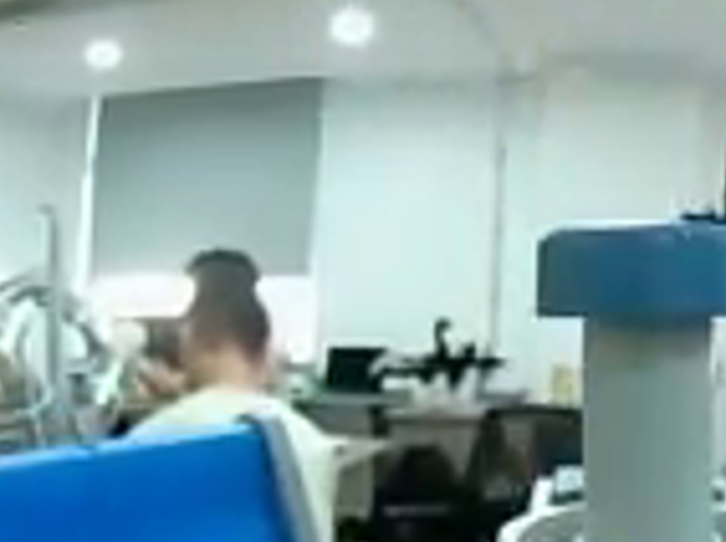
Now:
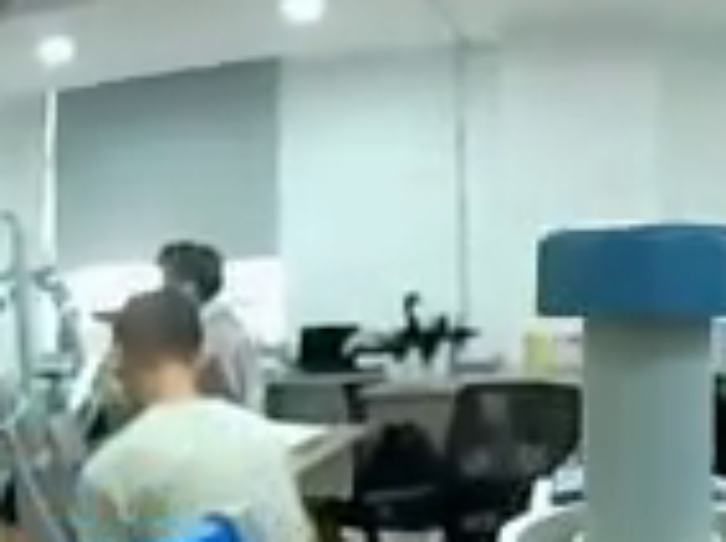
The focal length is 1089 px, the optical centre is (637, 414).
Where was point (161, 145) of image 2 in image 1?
[202, 157]
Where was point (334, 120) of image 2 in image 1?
[376, 143]
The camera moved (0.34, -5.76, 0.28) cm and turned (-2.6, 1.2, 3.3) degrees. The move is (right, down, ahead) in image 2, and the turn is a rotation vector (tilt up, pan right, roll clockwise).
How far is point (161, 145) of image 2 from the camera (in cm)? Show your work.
In image 1: (202, 157)
Lens distortion: too large to triangulate
Depth by eye ≈ 577.9 cm
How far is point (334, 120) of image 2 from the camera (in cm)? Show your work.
In image 1: (376, 143)
Lens distortion: too large to triangulate
Depth by eye ≈ 568.2 cm
